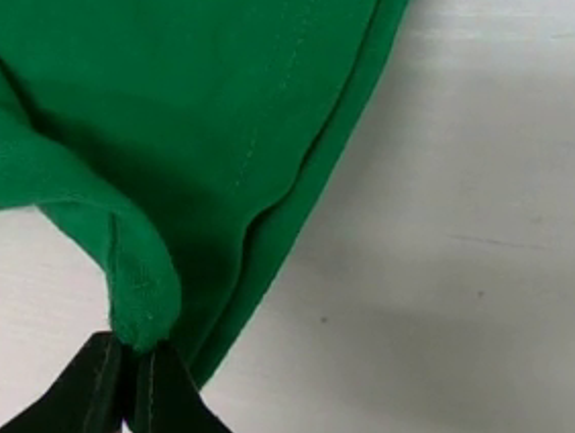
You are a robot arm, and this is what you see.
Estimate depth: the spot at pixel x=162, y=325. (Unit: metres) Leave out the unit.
0.145
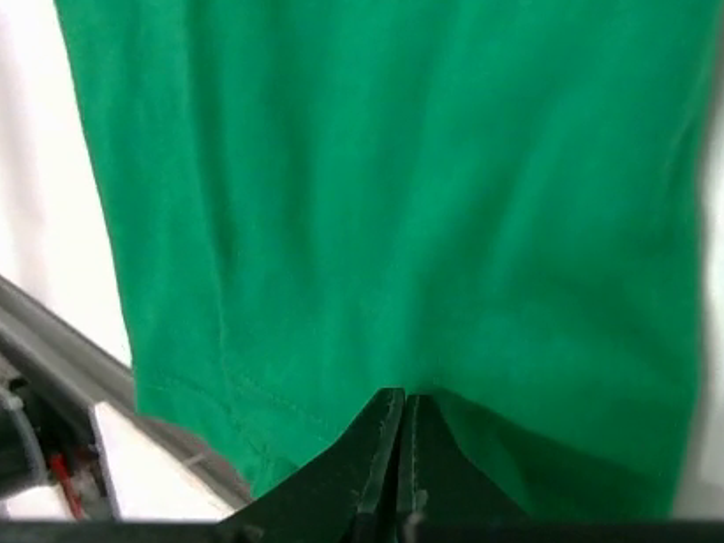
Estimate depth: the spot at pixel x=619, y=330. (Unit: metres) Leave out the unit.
0.111
